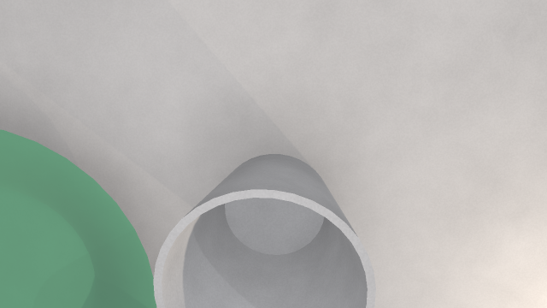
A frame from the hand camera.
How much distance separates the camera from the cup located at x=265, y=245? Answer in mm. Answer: roughly 260 millimetres
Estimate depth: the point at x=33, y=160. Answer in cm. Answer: roughly 24.0 centimetres
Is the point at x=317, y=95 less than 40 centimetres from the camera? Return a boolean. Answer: true
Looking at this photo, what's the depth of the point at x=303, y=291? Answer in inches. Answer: roughly 9.1 inches
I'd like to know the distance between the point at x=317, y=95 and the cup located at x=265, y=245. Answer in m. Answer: roughly 0.080 metres
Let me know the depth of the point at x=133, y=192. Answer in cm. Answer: roughly 26.0 centimetres
